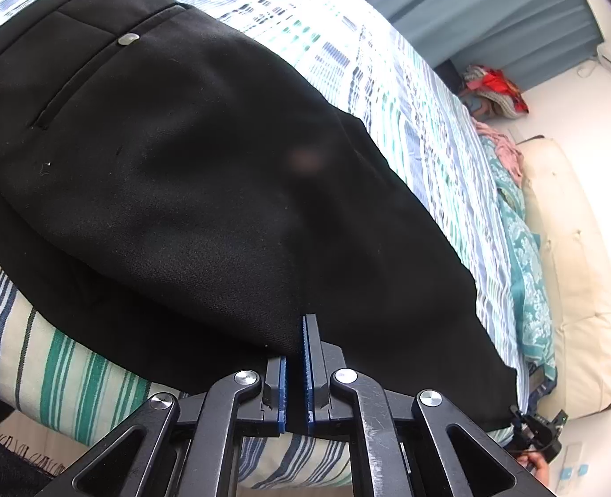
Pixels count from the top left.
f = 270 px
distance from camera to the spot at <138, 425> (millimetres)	48
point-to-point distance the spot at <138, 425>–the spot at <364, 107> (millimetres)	415
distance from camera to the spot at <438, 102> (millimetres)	956
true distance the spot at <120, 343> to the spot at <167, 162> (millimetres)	84
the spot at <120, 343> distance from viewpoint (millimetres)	91
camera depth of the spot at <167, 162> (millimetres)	112
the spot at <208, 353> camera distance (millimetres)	109
